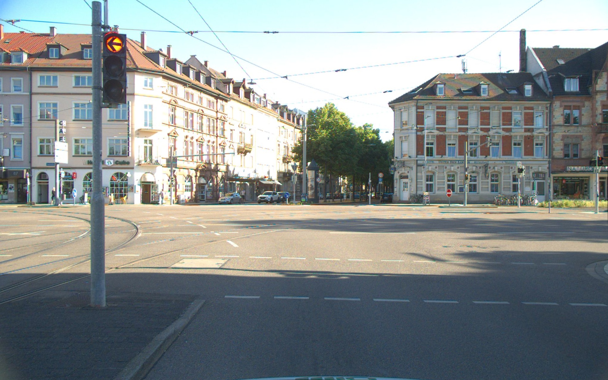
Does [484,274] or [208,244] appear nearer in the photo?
[484,274]

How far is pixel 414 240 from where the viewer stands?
14660 millimetres

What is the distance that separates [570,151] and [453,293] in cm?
5816

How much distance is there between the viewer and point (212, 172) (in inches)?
2819

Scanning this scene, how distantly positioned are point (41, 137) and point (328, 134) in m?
34.3

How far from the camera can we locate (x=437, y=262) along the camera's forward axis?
1070cm

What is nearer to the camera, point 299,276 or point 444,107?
point 299,276

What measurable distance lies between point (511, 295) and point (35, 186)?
5975 centimetres

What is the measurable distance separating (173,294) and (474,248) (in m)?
8.56

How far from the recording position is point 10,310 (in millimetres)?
5931

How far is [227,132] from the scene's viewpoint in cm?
7653

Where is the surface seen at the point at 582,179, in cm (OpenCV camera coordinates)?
(3168, -84, 5914)

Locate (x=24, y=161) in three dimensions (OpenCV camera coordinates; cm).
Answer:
(-3170, -270, 5695)

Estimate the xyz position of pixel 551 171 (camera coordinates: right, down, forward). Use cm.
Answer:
(2757, -163, 5811)

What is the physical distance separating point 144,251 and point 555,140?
5698 cm

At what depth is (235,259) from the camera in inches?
404

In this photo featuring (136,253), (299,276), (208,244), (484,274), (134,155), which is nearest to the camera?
(299,276)

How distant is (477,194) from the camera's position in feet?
190

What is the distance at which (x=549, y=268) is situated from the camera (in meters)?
10.0

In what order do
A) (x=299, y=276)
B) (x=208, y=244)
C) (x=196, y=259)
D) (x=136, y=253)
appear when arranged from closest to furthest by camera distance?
(x=299, y=276), (x=196, y=259), (x=136, y=253), (x=208, y=244)

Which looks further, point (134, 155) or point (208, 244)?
point (134, 155)

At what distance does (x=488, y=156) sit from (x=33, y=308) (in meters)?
57.4

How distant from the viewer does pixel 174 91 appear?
6206cm
